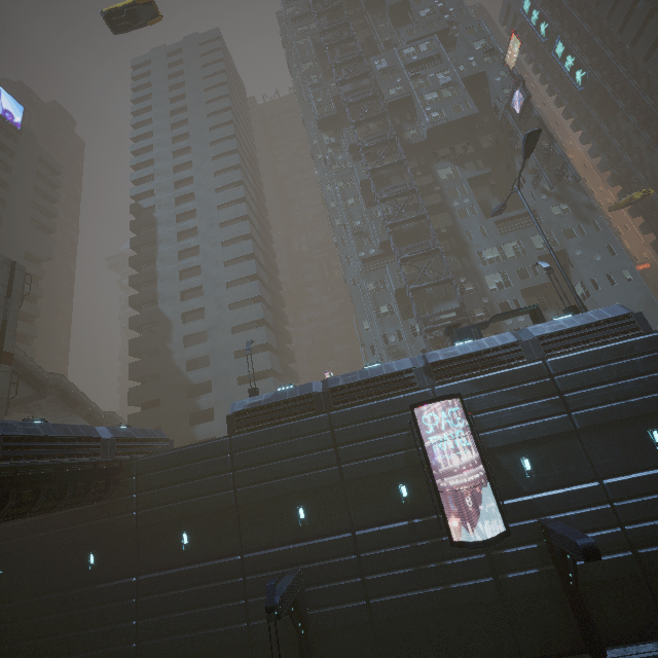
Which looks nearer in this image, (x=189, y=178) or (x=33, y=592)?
(x=33, y=592)

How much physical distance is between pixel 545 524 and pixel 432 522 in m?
4.82

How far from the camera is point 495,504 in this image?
1585cm

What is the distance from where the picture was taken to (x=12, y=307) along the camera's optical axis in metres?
26.6

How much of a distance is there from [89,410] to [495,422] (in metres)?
36.5

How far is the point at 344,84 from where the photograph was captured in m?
44.4

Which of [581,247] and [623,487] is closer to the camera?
[623,487]

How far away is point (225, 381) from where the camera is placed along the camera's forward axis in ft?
117

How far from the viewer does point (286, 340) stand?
47.2 metres

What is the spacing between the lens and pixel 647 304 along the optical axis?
1209 inches

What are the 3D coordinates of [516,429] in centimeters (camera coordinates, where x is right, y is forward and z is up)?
(951, 1667, -508)

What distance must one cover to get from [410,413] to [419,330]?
1511 cm

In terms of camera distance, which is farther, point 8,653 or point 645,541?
point 8,653

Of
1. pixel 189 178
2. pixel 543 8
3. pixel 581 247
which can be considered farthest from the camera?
pixel 543 8

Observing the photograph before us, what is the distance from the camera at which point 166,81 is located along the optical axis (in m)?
55.0

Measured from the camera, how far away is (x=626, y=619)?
13852mm

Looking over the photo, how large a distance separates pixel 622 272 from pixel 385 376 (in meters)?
29.6

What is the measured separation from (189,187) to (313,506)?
44991mm

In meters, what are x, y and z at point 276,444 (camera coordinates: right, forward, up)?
(-2.99, 18.58, -6.53)

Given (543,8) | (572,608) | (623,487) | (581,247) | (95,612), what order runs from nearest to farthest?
(572,608) < (623,487) < (95,612) < (581,247) < (543,8)

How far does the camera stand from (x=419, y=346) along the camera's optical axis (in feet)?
104

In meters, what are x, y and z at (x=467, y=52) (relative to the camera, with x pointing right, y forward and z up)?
(17.89, 42.56, 35.71)

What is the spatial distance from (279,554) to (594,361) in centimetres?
1904
